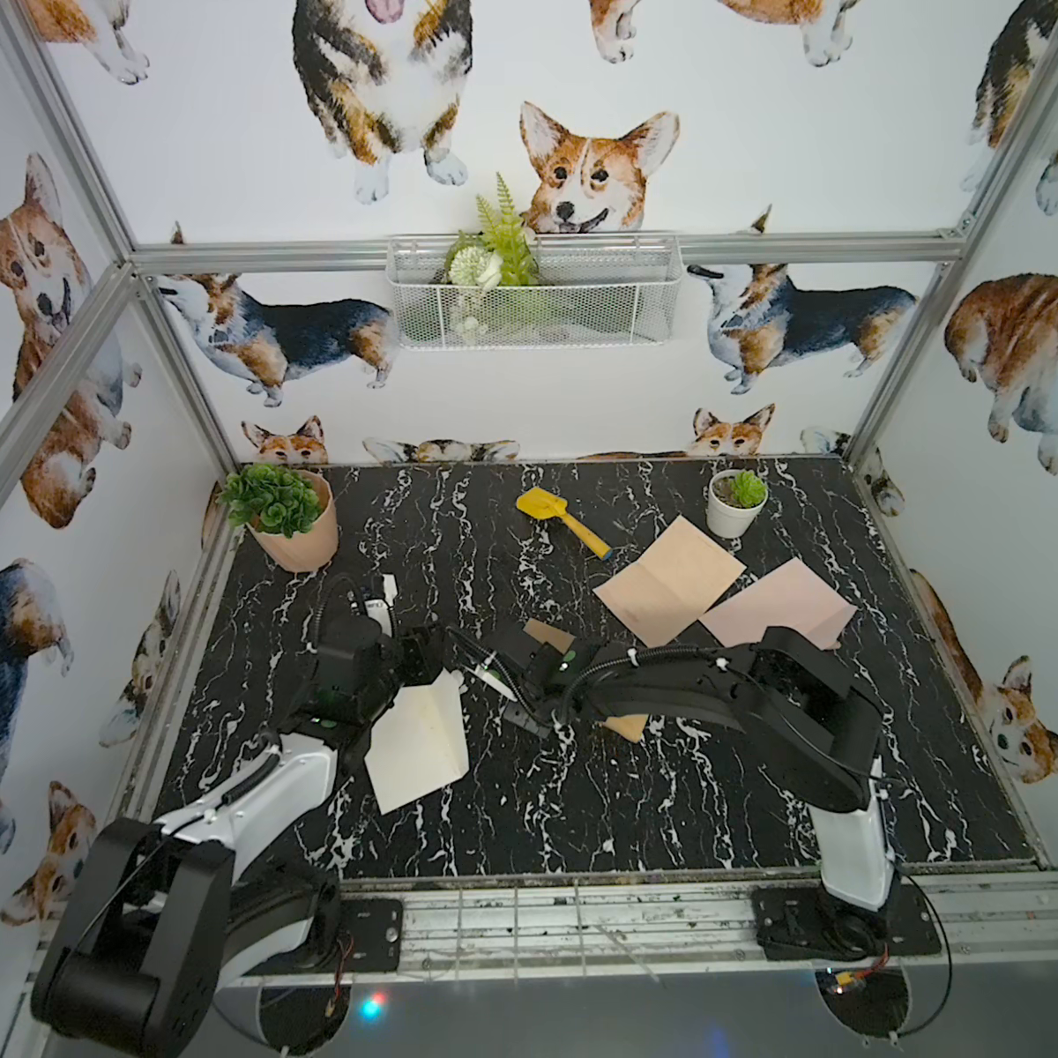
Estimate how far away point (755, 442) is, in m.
1.271
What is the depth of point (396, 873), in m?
0.801
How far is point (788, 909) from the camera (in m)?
0.765
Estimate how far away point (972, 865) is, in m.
0.816
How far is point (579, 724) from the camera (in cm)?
67.5
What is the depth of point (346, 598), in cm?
105.9
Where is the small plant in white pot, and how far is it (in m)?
(734, 496), 1.061 m
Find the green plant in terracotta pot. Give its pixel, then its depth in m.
(289, 514), 0.960 m
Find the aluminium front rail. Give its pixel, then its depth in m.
(551, 930), 0.766 m
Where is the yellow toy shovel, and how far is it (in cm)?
(542, 505), 115.1 cm
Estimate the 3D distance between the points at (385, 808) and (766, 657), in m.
0.551
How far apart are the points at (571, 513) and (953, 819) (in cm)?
68.1
